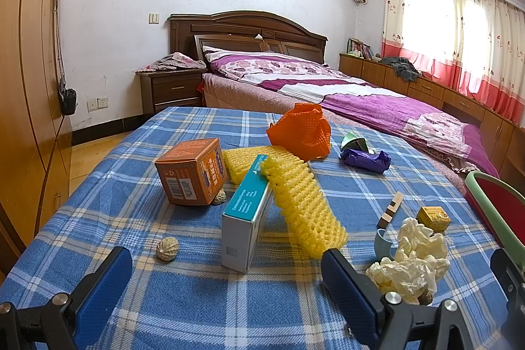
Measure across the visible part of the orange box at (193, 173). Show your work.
Physical size ≈ 6.2 cm
Endpoints: (160, 181), (225, 166)
Size in the image = √((225 − 160)² + (181 − 166)²) = 67 px
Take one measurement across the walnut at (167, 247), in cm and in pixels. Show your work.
Physical size ≈ 1.9 cm
Endpoints: (167, 236), (167, 262)
Size in the image = 262 − 236 = 26 px
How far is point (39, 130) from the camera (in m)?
0.609
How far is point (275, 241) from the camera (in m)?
0.182
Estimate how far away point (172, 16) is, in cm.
154.7
